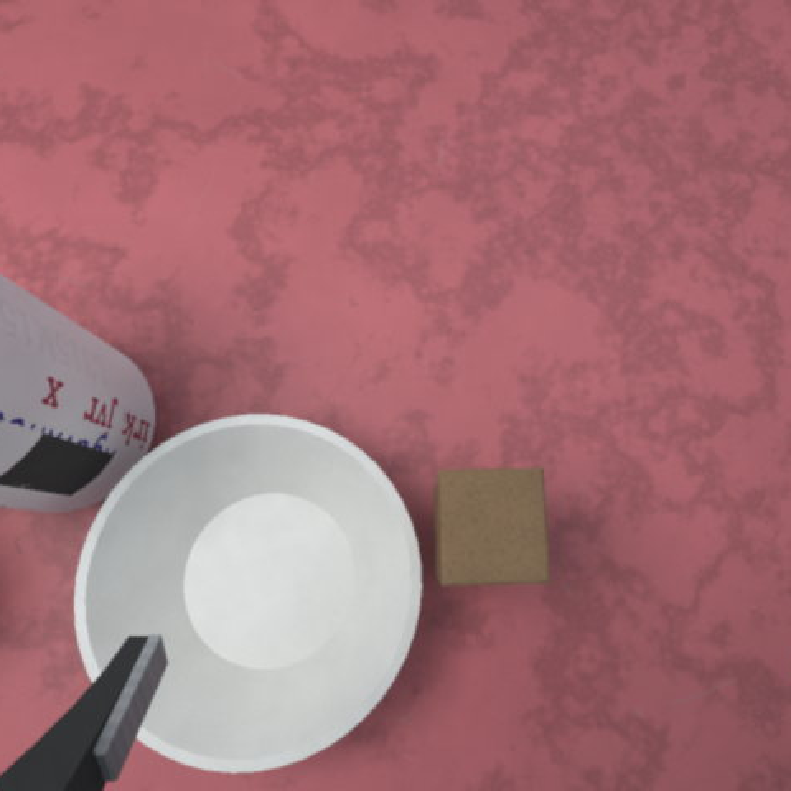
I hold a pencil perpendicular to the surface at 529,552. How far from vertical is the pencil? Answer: 0 degrees
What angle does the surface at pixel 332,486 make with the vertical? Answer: 37 degrees
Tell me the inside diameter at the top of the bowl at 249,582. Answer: 104 mm
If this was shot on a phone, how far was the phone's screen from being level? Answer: 13 degrees
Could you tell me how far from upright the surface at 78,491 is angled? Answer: 0 degrees
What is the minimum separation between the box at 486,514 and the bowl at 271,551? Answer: 6 mm
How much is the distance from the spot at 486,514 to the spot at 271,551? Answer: 100 mm
